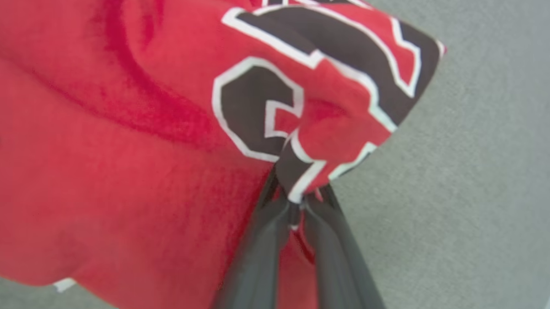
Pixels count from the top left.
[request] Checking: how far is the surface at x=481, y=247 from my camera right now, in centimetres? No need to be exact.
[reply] Somewhere near 19 cm.
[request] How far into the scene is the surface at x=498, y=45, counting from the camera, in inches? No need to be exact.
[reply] Depth: 8 in.
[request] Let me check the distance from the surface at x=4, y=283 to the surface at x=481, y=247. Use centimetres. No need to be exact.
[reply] They're about 29 cm apart.
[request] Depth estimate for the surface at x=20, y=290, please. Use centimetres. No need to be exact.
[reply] Approximately 13 cm.
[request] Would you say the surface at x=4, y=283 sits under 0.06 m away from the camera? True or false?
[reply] false
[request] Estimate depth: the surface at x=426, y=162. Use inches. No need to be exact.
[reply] Roughly 7 in.
